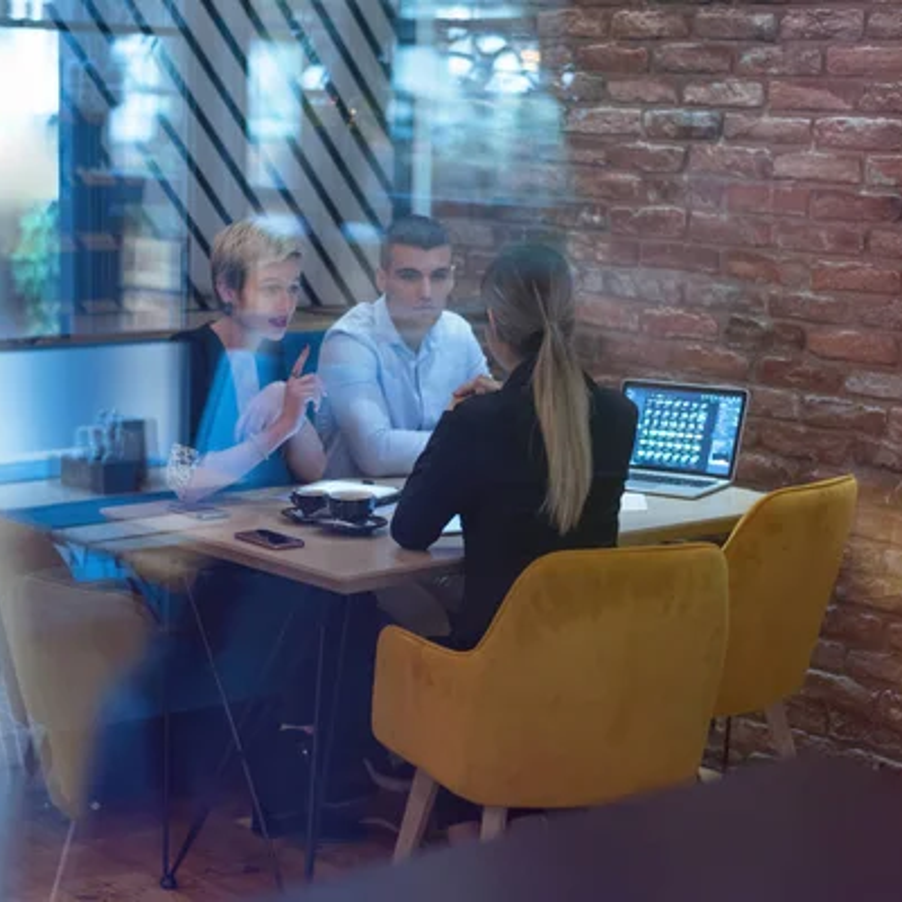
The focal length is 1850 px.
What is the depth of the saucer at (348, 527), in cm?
335.4
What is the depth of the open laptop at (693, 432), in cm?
400.4
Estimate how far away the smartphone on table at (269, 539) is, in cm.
324.0
